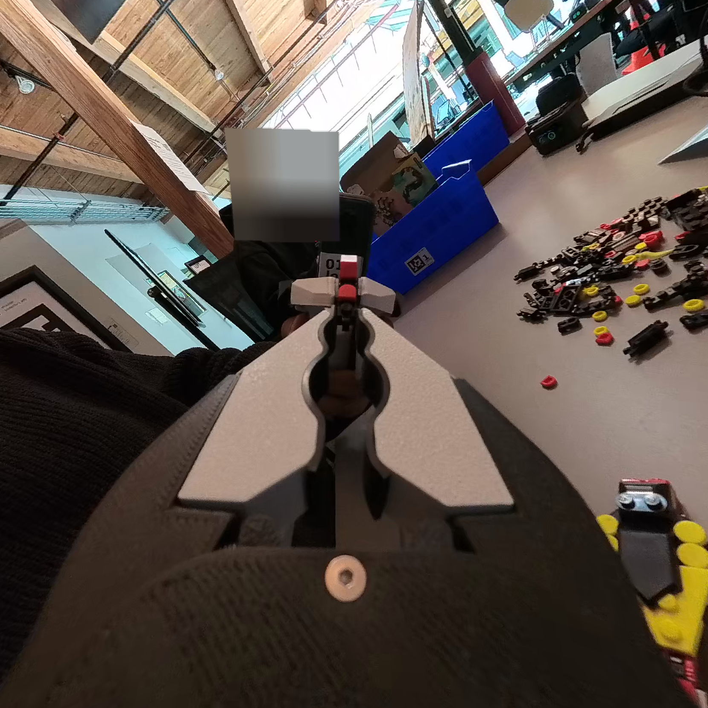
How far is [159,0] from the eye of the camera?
3087 millimetres

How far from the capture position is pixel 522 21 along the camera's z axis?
219.0 cm

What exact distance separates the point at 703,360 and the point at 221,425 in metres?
0.226

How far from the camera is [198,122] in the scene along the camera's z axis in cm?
479.5

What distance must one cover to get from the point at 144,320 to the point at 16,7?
2.934 metres

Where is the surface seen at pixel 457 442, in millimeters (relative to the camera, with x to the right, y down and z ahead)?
(22, 19, 77)

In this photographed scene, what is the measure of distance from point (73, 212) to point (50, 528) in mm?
5285

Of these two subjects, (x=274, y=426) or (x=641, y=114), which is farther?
(x=641, y=114)

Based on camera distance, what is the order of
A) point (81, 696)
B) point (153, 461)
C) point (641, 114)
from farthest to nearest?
point (641, 114), point (153, 461), point (81, 696)

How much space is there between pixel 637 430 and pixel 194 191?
2155 mm

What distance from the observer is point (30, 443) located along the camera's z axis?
0.811 feet

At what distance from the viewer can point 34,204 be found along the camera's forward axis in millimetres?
3465

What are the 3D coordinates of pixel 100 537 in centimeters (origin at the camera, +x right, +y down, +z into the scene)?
(-4.3, 3.1, 5.9)

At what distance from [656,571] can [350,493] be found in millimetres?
203

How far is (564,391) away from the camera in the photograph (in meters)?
0.218

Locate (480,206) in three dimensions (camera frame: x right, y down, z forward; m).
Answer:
(0.190, -0.226, 0.515)

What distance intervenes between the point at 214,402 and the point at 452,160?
902mm

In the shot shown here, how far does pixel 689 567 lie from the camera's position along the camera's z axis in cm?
11.6

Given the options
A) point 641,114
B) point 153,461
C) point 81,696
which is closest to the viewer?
point 81,696

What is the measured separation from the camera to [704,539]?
11.9 centimetres

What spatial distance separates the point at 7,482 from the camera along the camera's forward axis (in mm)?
220

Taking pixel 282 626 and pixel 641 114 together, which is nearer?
pixel 282 626
